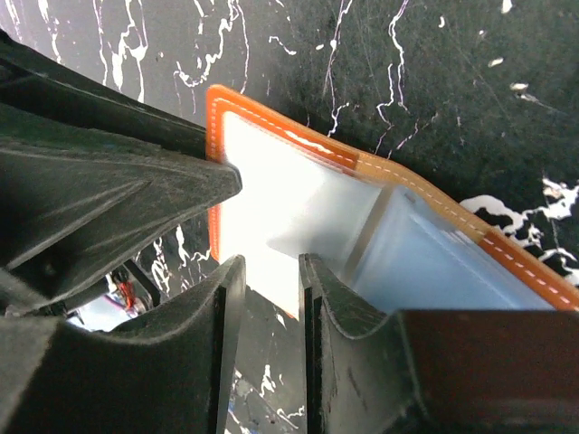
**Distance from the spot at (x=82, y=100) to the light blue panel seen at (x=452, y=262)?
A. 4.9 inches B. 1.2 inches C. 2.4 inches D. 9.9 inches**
A. 4.9 inches

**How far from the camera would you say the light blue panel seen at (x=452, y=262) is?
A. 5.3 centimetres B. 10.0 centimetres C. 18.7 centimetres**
B. 10.0 centimetres

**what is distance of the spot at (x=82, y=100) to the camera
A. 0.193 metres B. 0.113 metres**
B. 0.113 metres

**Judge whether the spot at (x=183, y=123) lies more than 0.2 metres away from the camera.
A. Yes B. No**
B. No

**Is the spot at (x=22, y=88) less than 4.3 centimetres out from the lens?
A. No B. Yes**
A. No

